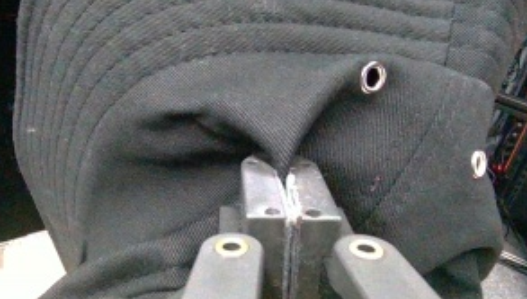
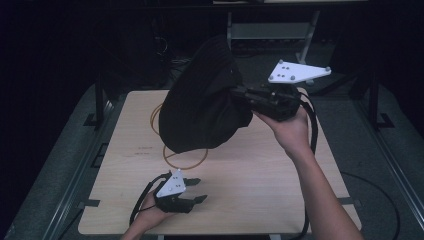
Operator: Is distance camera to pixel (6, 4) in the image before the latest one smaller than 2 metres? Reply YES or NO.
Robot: YES
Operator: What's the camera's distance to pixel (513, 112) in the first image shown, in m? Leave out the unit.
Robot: 1.028
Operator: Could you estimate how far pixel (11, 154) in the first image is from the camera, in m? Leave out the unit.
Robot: 1.033
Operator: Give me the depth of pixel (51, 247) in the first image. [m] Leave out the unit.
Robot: 0.531
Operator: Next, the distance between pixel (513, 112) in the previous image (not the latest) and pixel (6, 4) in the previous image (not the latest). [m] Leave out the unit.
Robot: 1.265
